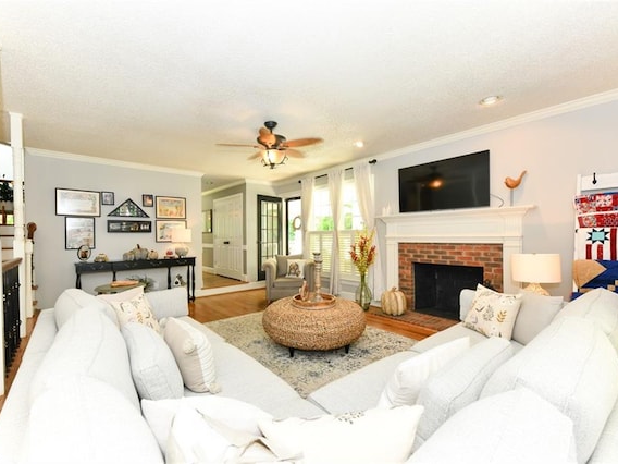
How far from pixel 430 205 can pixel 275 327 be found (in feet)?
8.85

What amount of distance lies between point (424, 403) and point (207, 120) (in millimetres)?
3084

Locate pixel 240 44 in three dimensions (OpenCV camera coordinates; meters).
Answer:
(-0.44, -1.22, 1.86)

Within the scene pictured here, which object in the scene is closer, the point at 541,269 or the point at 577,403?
the point at 577,403

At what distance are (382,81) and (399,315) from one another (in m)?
2.96

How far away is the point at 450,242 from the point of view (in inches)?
152

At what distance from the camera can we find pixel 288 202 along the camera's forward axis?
6791mm

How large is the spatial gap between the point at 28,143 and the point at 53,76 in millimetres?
2329

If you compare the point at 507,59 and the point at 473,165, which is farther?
the point at 473,165

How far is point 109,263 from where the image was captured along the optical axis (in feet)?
14.2

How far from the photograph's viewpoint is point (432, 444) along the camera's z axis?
0.64 metres

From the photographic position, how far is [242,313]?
432 cm

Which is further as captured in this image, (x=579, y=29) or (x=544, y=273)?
(x=544, y=273)

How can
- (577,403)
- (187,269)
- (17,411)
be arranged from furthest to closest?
(187,269)
(17,411)
(577,403)

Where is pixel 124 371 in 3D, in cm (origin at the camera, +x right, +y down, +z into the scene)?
(-65, 49, 98)

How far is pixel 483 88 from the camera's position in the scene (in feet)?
8.46

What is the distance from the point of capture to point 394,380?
1100 millimetres

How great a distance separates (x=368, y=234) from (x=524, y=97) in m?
2.53

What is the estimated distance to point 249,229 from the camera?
21.2ft

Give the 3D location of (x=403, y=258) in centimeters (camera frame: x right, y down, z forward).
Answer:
(140, 40, 437)

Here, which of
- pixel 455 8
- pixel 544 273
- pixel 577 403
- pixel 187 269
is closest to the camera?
pixel 577 403

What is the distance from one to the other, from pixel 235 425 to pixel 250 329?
2.84m

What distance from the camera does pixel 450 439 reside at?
631 mm
